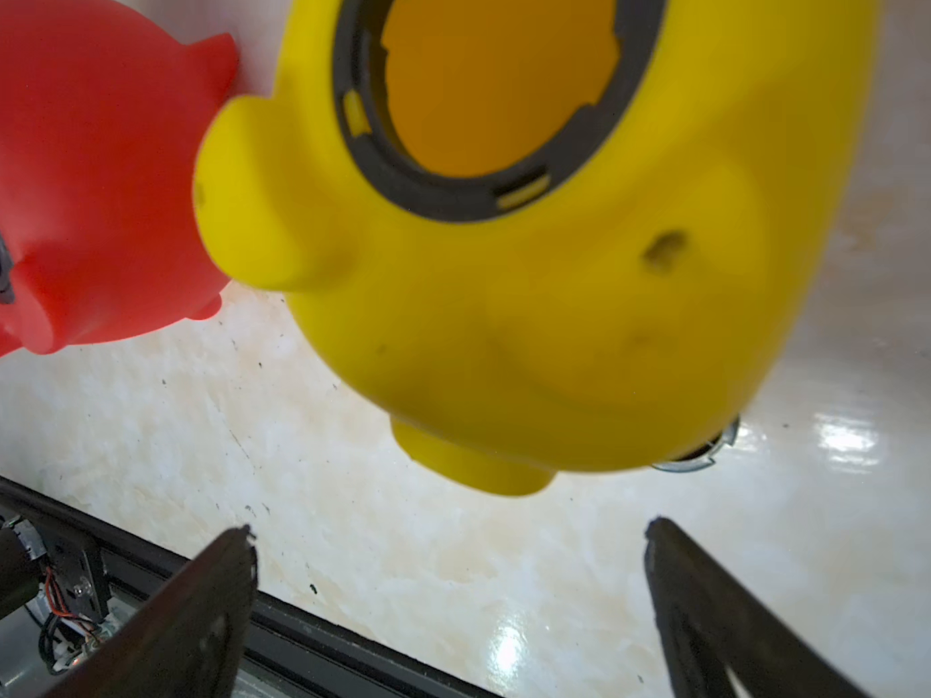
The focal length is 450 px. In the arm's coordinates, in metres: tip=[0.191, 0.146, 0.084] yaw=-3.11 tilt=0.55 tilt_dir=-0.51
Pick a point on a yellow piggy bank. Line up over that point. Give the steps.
Yellow piggy bank: at (529, 182)
Spot straight below the gripper: (551, 406)
Error right in the picture ≈ 0.019 m (measured in the arm's xy plane; from this camera angle, the point appears left of the landing spot)
Error up in the picture ≈ 0.070 m
Picture right, in the arm's axes = (cos(yaw), sin(yaw)) = (cos(-3.11), sin(-3.11)) = (-1.000, -0.032)
Picture up, in the arm's axes = (-sin(yaw), cos(yaw)) = (0.032, -1.000)
Move = error right × picture right + error up × picture up = 0.019 × (-1.000, -0.032) + 0.070 × (0.032, -1.000) = (-0.017, -0.071) m
New position = tip + move = (0.191, 0.146) + (-0.017, -0.071) = (0.174, 0.075) m
Length of the move = √((-0.017)² + (-0.071)²) = 0.073 m
Lined up to begin with (within 0.02 m)? 0.073 ≥ 0.02, so no
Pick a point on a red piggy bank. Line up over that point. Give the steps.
Red piggy bank: at (42, 106)
Spot straight below the gripper: (551, 406)
Error right in the picture ≈ -0.124 m
Error up in the picture ≈ 0.091 m
Picture right, in the arm's axes = (cos(yaw), sin(yaw)) = (cos(-3.11), sin(-3.11)) = (-1.000, -0.032)
Picture up, in the arm's axes = (-sin(yaw), cos(yaw)) = (0.032, -1.000)
Move = error right × picture right + error up × picture up = -0.124 × (-1.000, -0.032) + 0.091 × (0.032, -1.000) = (0.127, -0.087) m
New position = tip + move = (0.191, 0.146) + (0.127, -0.087) = (0.318, 0.059) m
Length of the move = √(0.127² + (-0.087)²) = 0.154 m
Lined up to begin with (within 0.02 m)? 0.154 ≥ 0.02, so no
